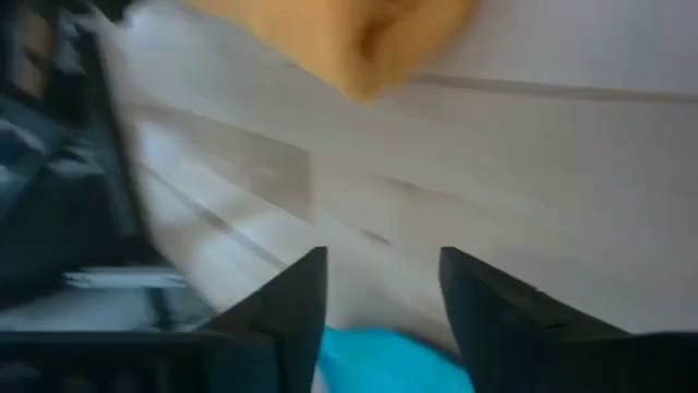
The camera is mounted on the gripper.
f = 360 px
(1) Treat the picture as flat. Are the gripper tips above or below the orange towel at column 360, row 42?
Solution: below
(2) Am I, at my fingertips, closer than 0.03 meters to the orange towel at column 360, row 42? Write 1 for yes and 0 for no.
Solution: 0
